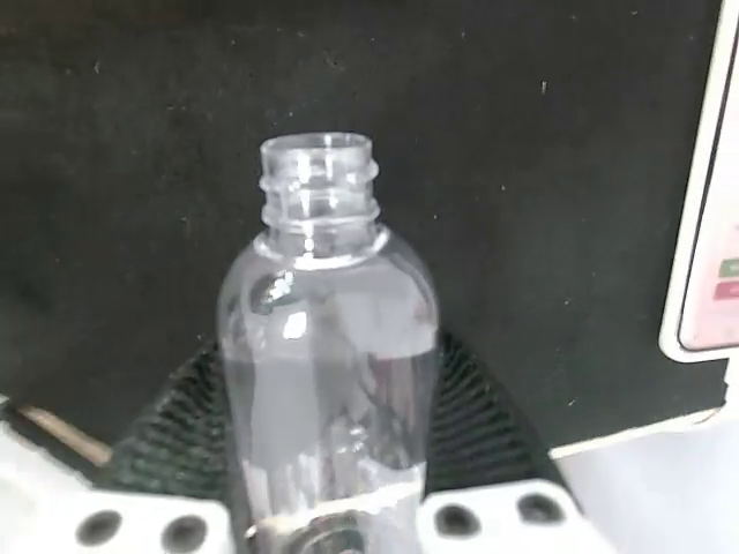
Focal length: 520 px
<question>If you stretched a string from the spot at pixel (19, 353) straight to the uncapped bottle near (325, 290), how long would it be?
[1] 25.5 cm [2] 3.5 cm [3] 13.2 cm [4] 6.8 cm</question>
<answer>3</answer>
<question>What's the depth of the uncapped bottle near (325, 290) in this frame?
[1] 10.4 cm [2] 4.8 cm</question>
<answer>1</answer>
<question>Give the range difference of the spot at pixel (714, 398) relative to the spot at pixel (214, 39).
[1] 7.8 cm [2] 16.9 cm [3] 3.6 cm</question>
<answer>1</answer>
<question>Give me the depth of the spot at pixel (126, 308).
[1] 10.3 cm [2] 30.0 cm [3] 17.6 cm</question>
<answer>3</answer>
